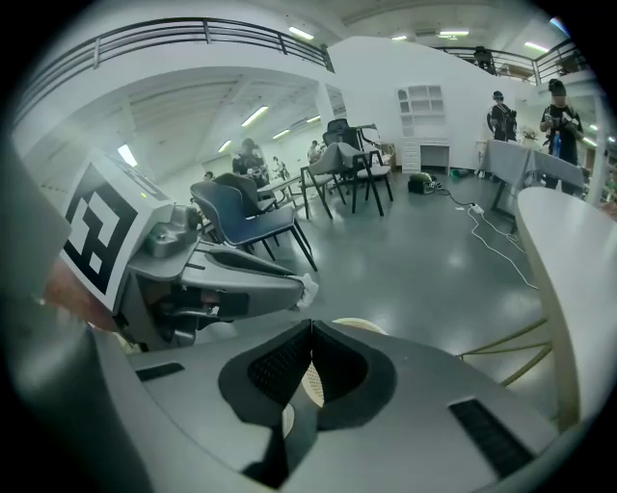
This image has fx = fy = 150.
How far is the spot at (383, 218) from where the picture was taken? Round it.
Somewhere near 146 cm.
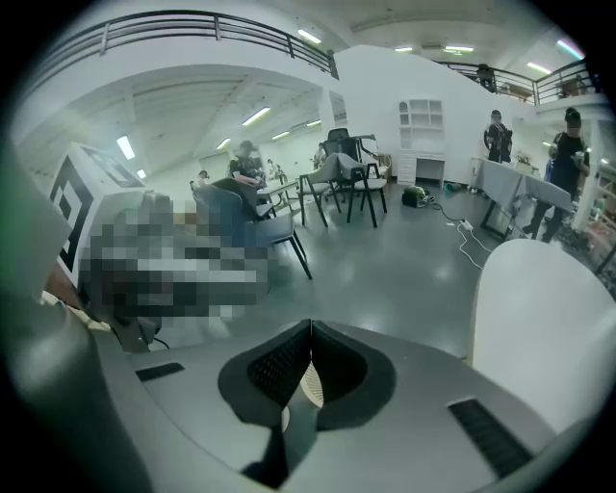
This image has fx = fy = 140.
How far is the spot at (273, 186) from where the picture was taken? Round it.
Somewhere near 237 cm.
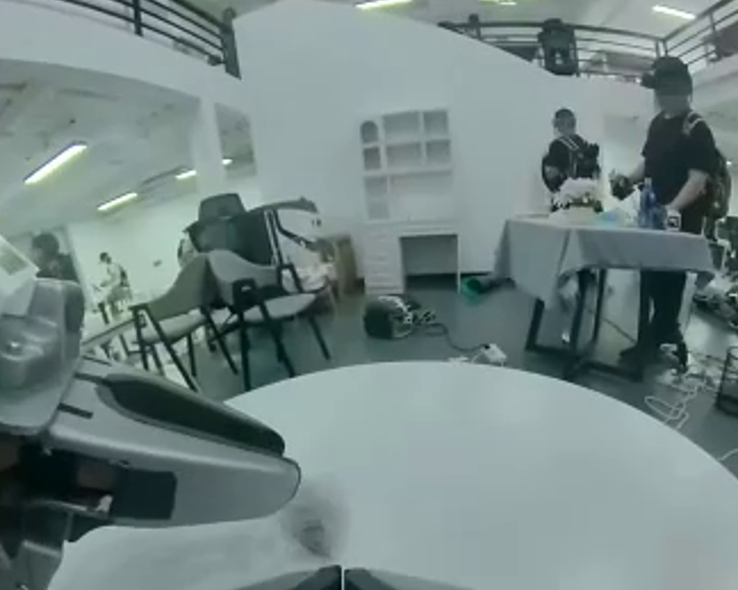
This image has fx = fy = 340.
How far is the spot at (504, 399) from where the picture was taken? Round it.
Somewhere near 31 cm.
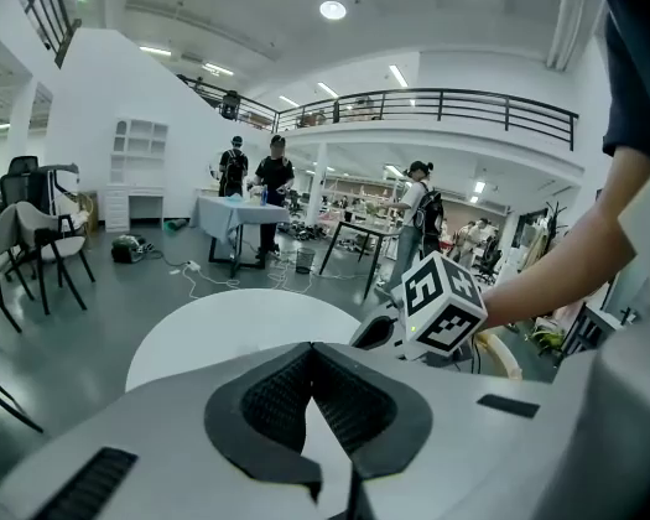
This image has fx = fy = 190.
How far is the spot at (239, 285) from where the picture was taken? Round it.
Somewhere near 180 cm.
